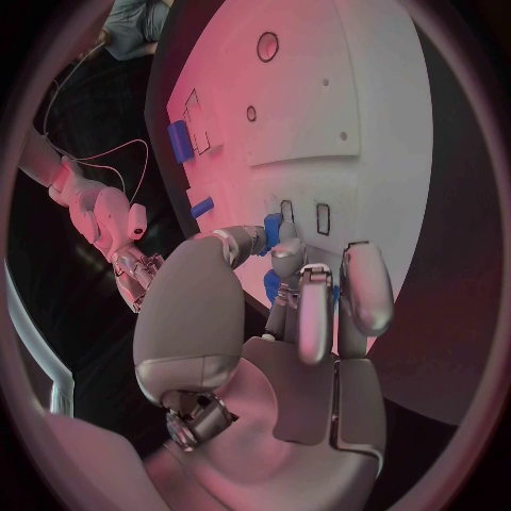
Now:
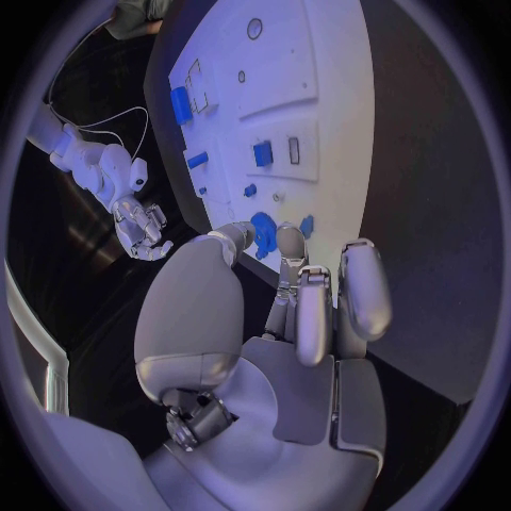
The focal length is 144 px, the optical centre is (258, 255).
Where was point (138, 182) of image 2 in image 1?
[137, 231]
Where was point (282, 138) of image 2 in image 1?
[308, 202]
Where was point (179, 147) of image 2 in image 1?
[182, 185]
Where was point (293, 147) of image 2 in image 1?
[322, 215]
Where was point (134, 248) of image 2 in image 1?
[137, 304]
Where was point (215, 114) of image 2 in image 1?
[220, 155]
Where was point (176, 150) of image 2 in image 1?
[179, 189]
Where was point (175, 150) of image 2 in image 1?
[178, 189]
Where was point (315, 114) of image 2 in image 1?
[354, 176]
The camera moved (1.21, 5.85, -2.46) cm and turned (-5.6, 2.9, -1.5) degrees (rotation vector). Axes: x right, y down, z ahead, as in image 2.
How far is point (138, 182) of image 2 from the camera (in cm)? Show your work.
Match in image 1: (137, 231)
Lens distortion: too large to triangulate
Depth by eye ≈ 22.7 cm
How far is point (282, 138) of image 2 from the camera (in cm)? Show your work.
Match in image 1: (308, 202)
Lens distortion: too large to triangulate
Depth by eye ≈ 14.5 cm
